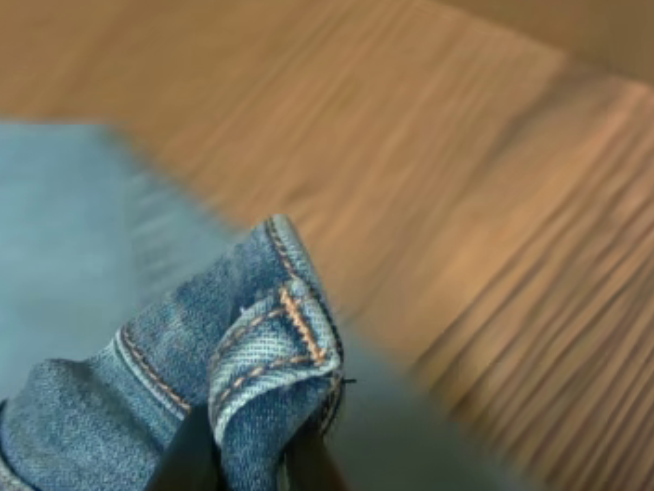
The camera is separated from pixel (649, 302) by 23.7cm.
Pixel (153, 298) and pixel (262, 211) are 6.1cm apart.
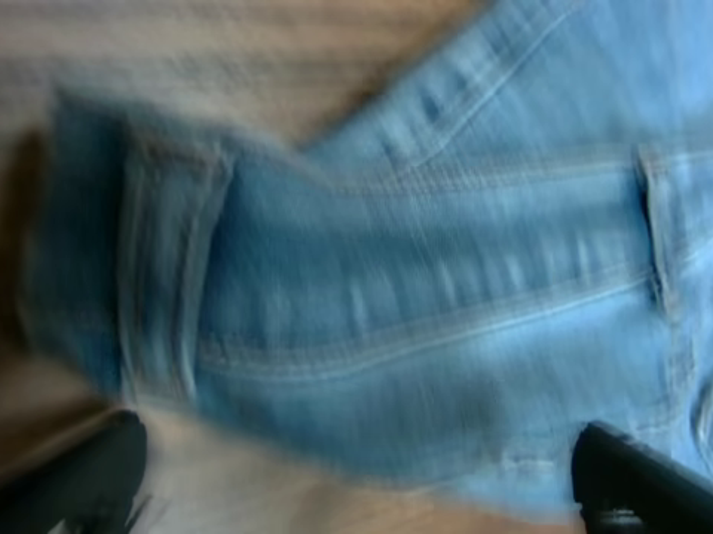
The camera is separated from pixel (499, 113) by 15.3cm.
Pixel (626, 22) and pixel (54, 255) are 20.7cm apart.
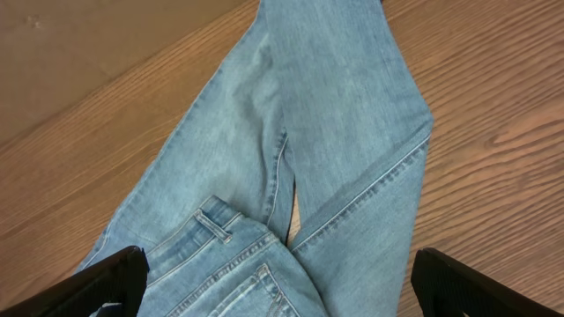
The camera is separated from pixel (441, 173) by 32.6cm.
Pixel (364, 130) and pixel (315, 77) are 10.2cm apart.
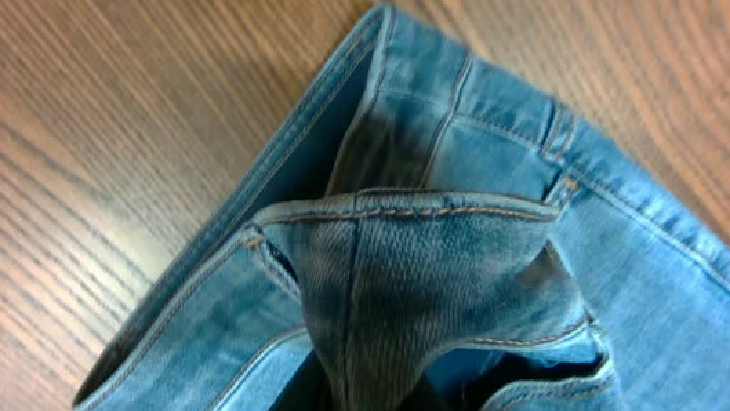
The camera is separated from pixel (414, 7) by 17.7cm.
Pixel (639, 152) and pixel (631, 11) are 6.0cm apart.
